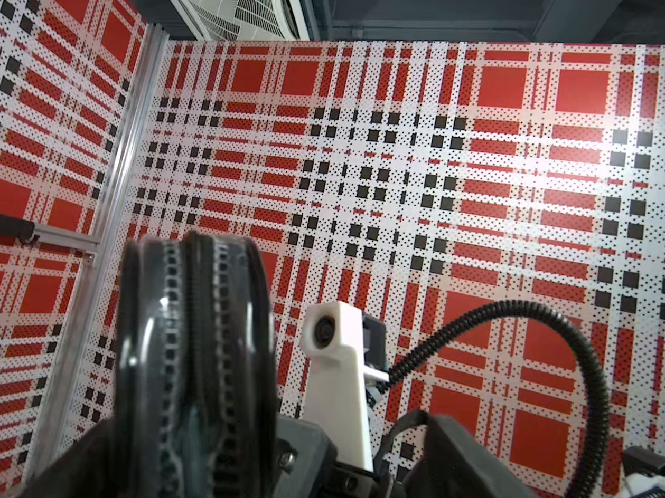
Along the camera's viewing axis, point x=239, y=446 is 8 cm out.
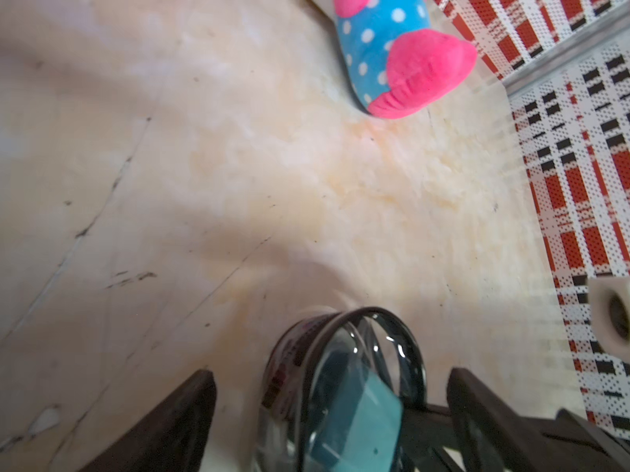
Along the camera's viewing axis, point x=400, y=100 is 17 cm out.
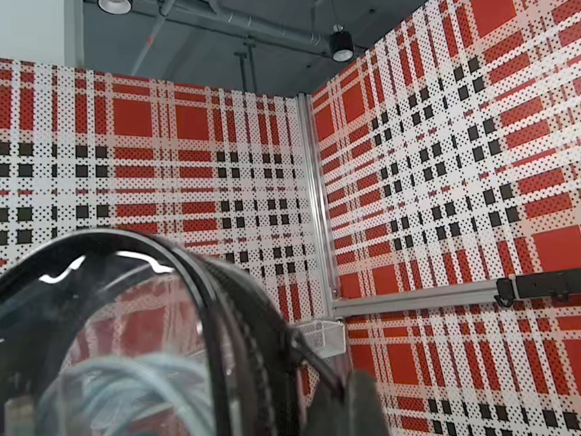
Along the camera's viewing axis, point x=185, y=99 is 93 cm out.
